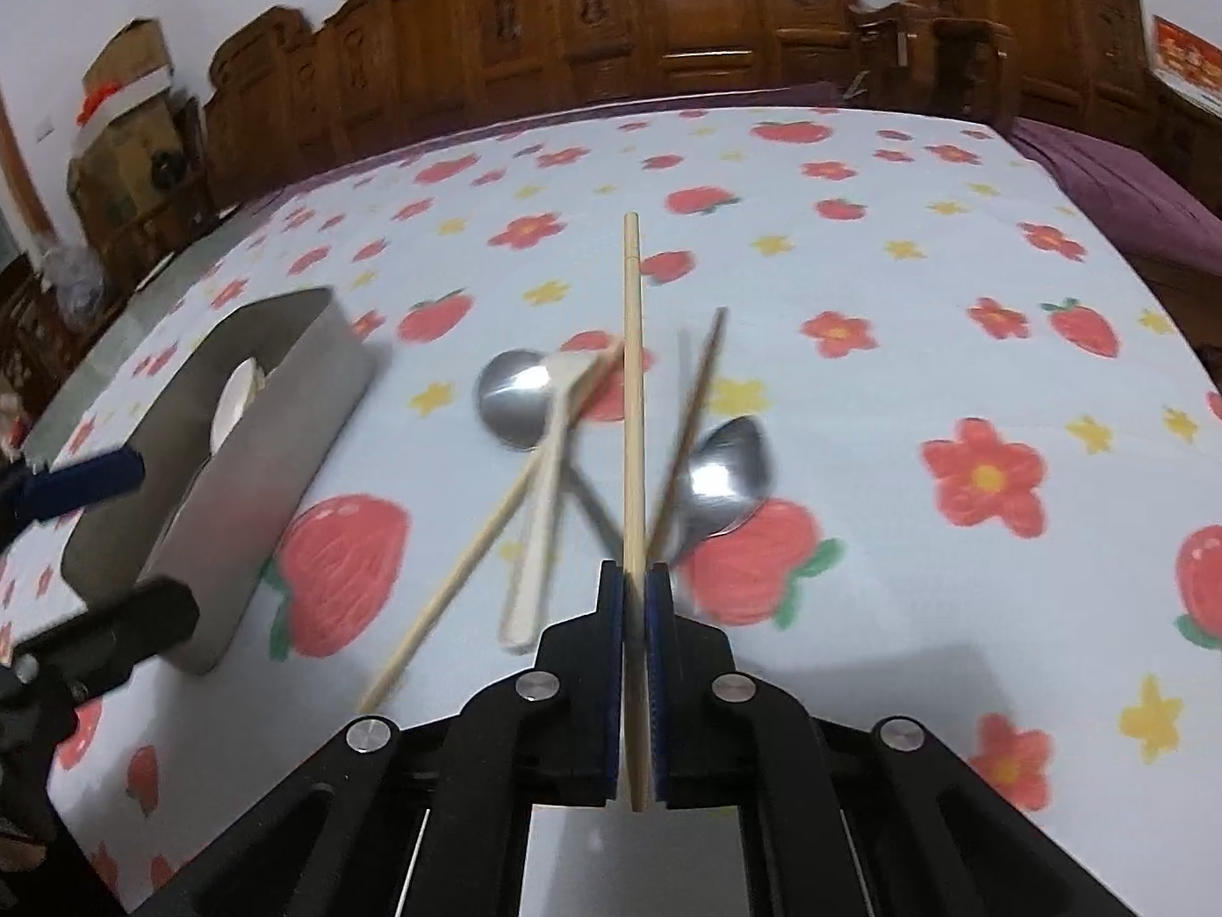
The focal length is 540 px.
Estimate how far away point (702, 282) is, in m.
0.29
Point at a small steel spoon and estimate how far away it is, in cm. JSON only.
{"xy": [726, 483], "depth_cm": 17.8}
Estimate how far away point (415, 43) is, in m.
1.05
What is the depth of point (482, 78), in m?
1.10
